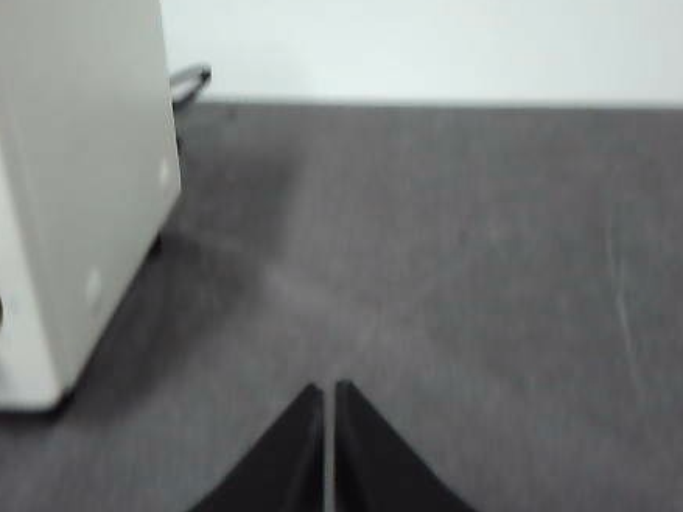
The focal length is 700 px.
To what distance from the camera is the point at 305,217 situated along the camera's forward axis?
48.3 centimetres

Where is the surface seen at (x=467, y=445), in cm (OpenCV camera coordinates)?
(5.3, 8.0, 30.0)

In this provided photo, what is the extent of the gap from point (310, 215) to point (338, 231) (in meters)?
0.031

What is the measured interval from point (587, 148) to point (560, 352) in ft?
0.962

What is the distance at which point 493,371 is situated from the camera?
34.2cm

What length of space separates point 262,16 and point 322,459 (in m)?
0.604

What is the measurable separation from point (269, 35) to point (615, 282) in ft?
1.342

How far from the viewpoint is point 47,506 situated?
269 millimetres

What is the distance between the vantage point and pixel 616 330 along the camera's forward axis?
1.216 feet

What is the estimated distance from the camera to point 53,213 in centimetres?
26.0

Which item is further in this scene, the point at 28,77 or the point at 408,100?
the point at 408,100

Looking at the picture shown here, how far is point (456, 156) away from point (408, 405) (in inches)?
12.00

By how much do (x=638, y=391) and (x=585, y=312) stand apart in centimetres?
6.3

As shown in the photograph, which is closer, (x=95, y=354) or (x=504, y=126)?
(x=95, y=354)

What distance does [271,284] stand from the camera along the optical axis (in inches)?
16.09

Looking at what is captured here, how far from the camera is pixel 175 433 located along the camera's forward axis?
0.997ft

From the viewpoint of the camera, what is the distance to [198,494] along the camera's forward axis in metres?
0.275

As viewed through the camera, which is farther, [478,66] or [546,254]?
[478,66]

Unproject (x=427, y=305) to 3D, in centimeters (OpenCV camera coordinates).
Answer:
(4.7, 2.8, 39.0)

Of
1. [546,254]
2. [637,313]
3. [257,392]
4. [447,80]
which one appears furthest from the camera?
[447,80]

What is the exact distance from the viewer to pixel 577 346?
1.181 ft

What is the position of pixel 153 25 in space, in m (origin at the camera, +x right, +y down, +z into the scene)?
(-0.103, -0.126, 0.378)

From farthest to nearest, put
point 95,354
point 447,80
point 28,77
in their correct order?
1. point 447,80
2. point 95,354
3. point 28,77
